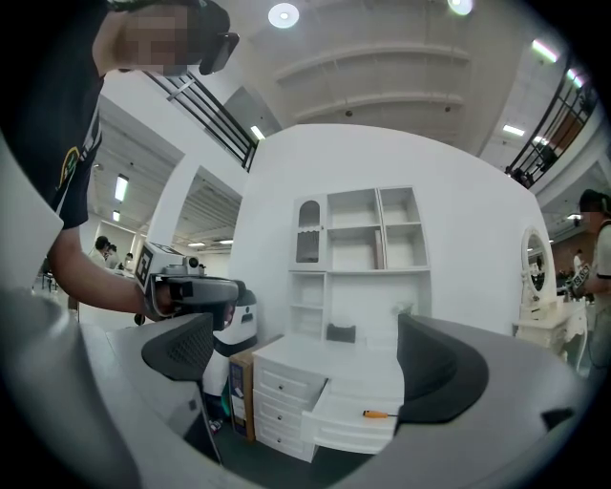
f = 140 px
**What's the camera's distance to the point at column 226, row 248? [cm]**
457.9 cm

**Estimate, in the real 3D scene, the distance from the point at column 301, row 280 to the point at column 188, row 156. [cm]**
179.2 cm

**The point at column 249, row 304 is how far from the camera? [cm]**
110.3 cm

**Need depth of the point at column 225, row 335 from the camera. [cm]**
83.2 cm

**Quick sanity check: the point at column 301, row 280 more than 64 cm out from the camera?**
Yes

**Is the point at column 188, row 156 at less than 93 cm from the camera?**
No

